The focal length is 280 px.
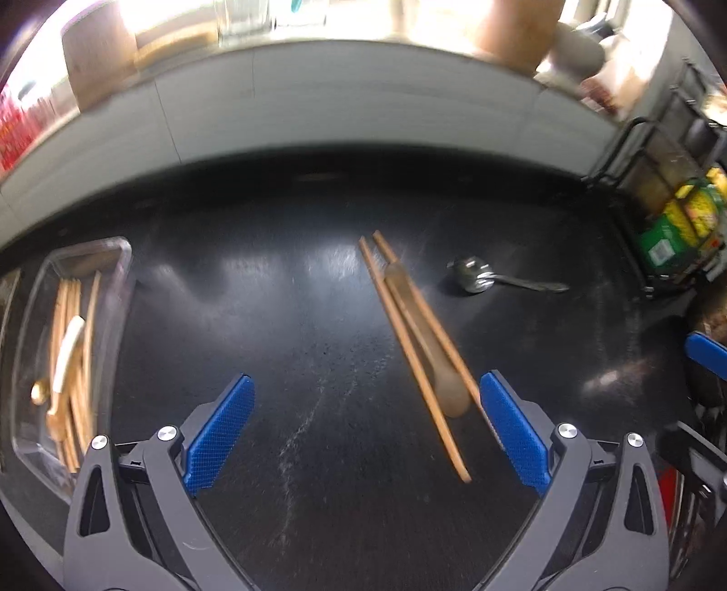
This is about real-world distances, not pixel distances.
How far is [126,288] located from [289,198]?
215 mm

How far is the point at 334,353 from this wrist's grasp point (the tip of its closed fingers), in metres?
0.095

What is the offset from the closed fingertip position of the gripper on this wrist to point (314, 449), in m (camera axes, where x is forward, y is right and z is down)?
(0.053, -0.037, 0.080)

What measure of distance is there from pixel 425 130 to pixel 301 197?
0.172 m

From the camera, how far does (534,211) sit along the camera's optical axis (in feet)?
1.116

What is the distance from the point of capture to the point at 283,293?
0.243 meters

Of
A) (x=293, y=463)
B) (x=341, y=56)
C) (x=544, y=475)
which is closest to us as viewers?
(x=544, y=475)

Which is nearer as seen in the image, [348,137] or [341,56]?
[341,56]

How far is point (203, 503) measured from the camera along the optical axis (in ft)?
0.483

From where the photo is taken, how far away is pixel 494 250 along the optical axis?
29.2cm

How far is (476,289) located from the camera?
0.260m

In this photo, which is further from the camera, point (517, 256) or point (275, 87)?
point (517, 256)

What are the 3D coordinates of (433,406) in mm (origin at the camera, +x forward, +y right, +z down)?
(203, 55, 88)

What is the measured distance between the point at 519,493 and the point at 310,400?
202 millimetres

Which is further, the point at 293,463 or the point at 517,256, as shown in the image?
the point at 517,256

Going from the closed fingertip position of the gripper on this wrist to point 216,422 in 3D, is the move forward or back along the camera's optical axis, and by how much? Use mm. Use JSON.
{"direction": "back", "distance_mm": 54}

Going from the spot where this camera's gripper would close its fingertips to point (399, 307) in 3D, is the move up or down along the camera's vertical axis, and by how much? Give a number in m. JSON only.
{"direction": "up", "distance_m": 0.024}

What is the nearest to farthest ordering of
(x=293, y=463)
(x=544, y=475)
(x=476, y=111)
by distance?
1. (x=544, y=475)
2. (x=293, y=463)
3. (x=476, y=111)

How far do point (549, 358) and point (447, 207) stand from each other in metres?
0.208

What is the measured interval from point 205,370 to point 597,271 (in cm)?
49.6

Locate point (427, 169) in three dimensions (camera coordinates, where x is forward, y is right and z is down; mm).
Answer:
(330, 82, -163)

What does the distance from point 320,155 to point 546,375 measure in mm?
344

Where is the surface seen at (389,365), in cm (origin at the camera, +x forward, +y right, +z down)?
(22.1, 2.0, 5.7)

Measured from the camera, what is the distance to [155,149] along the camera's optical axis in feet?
0.777

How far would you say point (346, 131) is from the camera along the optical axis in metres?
0.284

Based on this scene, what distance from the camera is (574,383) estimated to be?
221mm

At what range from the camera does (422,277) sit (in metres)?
0.264
